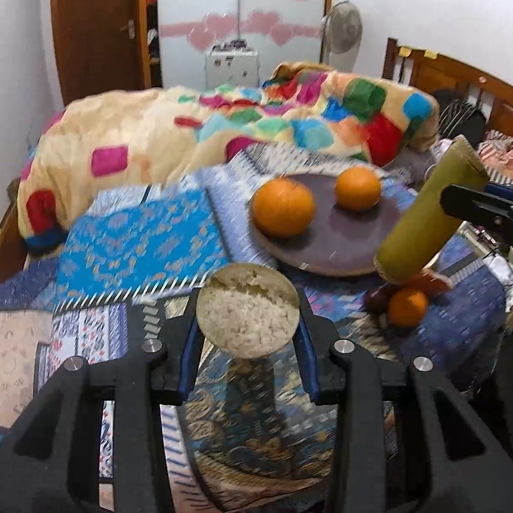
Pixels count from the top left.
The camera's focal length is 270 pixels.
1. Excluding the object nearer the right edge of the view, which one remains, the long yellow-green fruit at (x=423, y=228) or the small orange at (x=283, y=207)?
the small orange
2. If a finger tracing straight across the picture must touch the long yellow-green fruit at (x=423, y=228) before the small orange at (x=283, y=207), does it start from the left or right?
right
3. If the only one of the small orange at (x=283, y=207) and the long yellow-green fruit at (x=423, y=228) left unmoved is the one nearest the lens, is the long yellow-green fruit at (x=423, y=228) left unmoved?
yes
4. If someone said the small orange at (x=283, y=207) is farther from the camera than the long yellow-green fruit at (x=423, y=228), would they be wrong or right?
right
